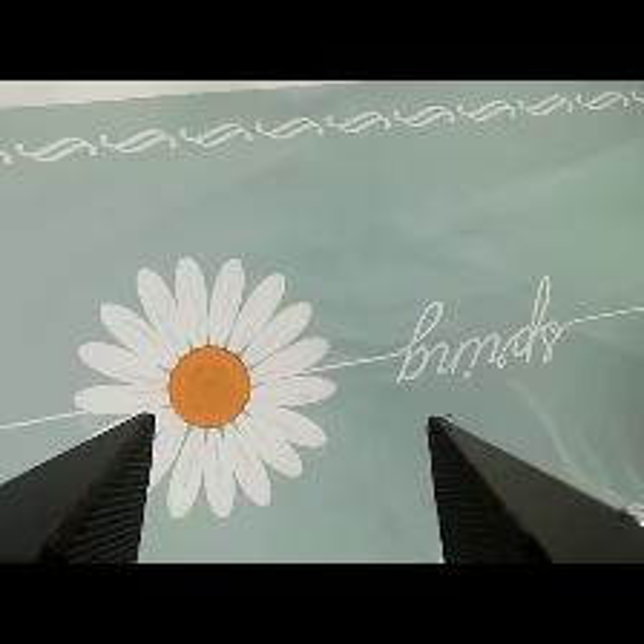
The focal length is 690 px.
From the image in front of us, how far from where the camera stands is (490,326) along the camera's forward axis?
1.194 ft

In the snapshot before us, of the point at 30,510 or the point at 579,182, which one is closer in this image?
the point at 30,510

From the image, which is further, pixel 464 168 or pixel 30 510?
pixel 464 168

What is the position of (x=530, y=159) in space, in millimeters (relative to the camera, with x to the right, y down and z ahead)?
(122, -92, 366)

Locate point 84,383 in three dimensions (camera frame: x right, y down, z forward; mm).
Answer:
(-95, 23, 306)

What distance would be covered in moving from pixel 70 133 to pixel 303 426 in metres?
0.171

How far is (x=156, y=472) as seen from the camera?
31.6 centimetres

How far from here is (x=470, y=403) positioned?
1.191ft

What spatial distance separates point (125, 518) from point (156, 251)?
0.220 m

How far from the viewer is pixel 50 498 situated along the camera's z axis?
86 millimetres

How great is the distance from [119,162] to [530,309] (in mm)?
223

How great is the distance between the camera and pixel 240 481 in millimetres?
329

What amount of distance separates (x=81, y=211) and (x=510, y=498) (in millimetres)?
257

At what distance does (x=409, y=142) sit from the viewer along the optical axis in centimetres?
34.5

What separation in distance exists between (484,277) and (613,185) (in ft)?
0.312

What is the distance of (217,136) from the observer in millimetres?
318

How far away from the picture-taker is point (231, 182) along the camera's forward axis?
1.053 ft

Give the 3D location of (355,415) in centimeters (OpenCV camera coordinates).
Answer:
(2.7, 4.1, 34.4)

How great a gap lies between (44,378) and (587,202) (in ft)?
0.964

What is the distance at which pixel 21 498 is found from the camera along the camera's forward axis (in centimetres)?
8.6
